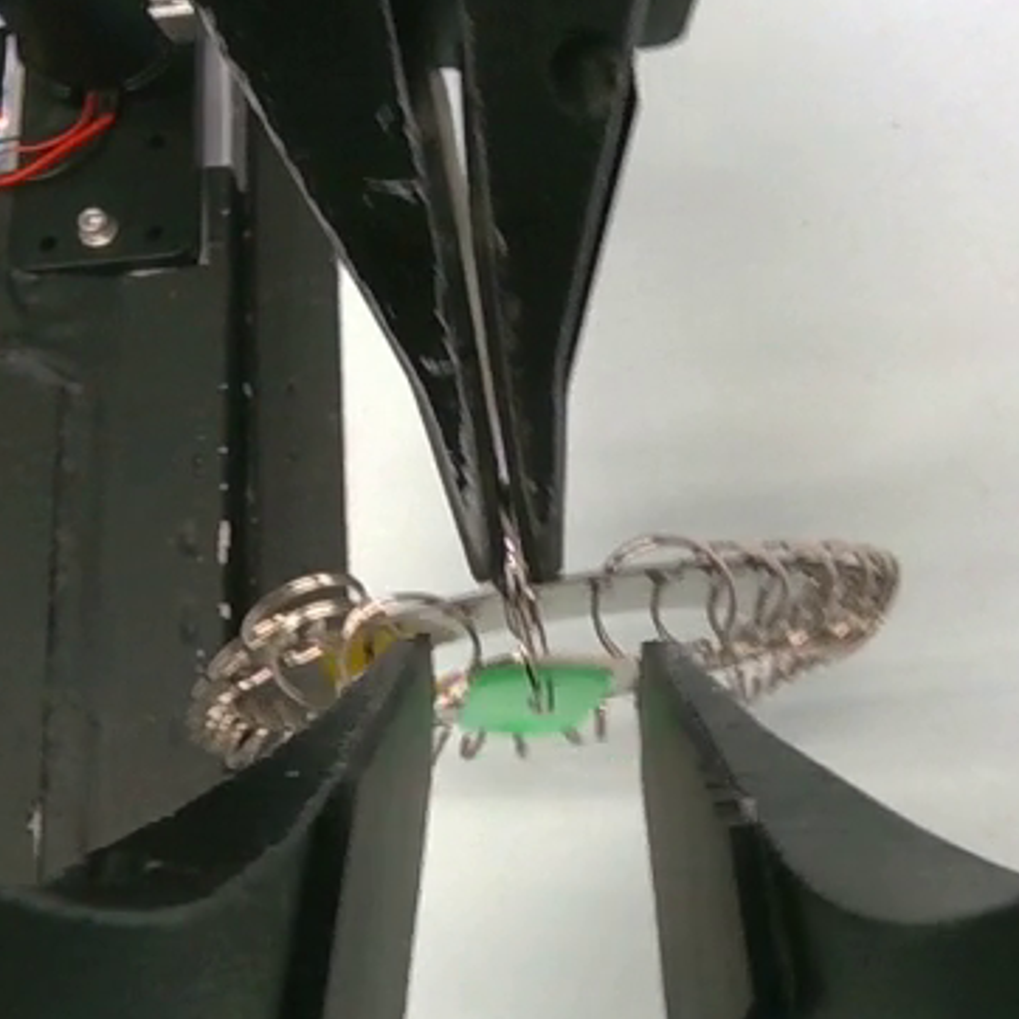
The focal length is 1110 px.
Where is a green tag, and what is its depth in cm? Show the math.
Location: (496, 705)
Edges: (466, 695), (604, 701)
Apparent size = sqrt((604 - 466)**2 + (701 - 695)**2) = 138 px
True size ~ 2.1 cm
Distance = focal length * true size / apparent size = 1110 * 2.1 / 138 = 16.9 cm
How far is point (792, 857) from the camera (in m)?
0.076
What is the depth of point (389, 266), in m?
0.130
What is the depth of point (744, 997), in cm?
7.8
